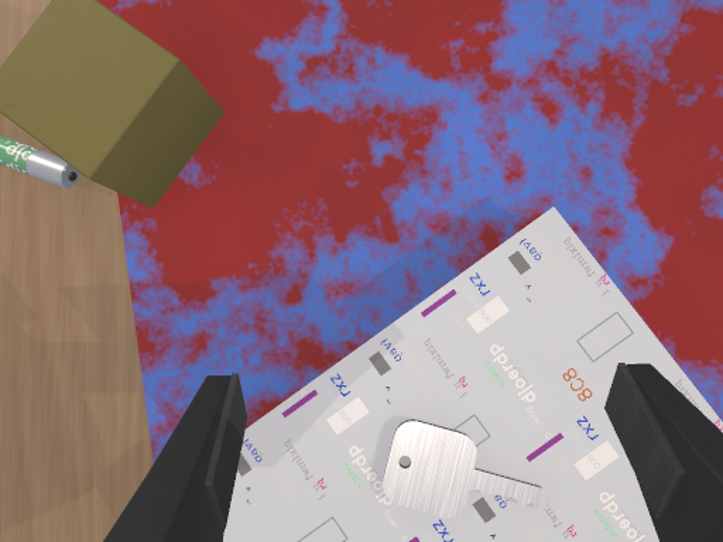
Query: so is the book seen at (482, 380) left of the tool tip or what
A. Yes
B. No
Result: B
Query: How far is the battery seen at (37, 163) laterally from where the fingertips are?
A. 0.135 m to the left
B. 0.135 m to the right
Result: A
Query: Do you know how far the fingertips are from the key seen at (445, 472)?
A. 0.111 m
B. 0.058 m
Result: B
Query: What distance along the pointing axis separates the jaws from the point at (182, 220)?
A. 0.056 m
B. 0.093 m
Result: B
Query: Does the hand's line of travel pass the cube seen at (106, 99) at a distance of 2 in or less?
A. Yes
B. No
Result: B
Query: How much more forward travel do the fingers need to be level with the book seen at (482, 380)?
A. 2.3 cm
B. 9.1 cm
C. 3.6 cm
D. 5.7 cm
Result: C
